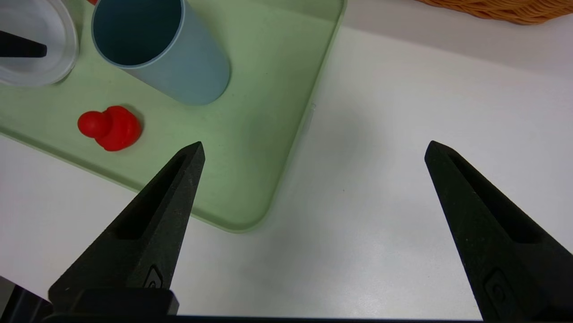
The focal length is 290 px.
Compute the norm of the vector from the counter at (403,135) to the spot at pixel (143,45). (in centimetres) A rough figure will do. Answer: Roughly 24 centimetres.
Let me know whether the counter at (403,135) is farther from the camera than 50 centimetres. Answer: No
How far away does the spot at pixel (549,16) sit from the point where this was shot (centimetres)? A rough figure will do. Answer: It's roughly 24 centimetres from the lens.
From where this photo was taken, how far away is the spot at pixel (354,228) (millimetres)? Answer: I'd estimate 263 millimetres.
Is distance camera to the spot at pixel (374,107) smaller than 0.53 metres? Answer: Yes
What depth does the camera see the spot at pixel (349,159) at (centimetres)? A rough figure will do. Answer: Maybe 27 centimetres.
